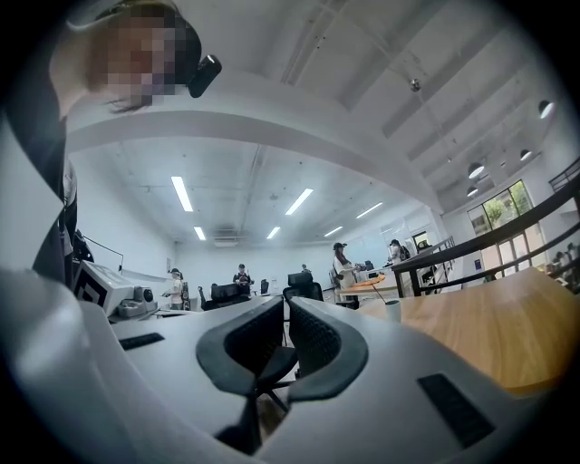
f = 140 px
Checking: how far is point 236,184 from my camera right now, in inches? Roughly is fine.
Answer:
131
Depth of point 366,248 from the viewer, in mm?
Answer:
6026
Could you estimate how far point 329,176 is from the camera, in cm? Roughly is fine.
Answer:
401
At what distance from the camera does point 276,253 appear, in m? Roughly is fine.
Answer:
6.72
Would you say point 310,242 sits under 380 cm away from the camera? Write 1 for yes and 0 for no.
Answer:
0
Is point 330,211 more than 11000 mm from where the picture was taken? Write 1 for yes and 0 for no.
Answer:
0
